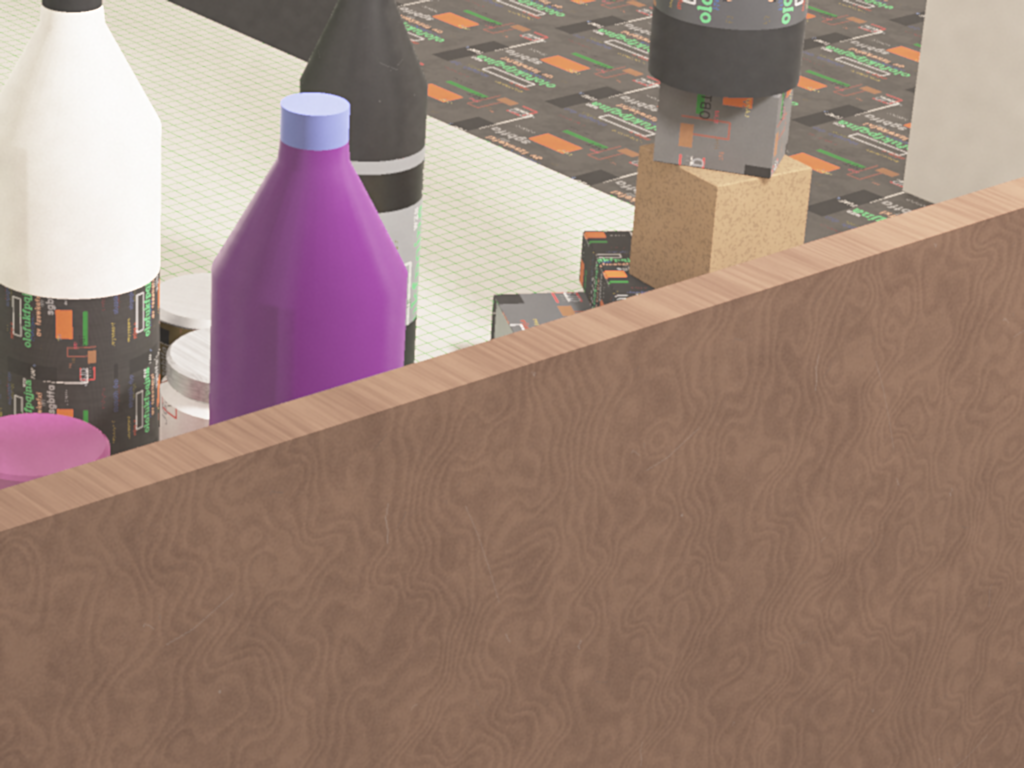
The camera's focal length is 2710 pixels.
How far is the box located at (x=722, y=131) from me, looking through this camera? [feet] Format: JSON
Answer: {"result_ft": 5.1}
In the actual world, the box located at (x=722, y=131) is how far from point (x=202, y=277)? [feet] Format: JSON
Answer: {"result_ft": 1.0}
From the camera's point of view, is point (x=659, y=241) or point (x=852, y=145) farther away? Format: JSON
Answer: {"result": "point (x=852, y=145)"}
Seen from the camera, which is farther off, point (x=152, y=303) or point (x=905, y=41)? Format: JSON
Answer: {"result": "point (x=905, y=41)"}
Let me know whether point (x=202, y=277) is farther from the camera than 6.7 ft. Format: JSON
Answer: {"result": false}
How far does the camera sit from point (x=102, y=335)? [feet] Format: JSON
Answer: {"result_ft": 4.5}
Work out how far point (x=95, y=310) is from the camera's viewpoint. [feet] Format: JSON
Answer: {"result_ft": 4.5}
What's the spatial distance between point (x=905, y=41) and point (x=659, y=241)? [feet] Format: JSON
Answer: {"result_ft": 12.0}
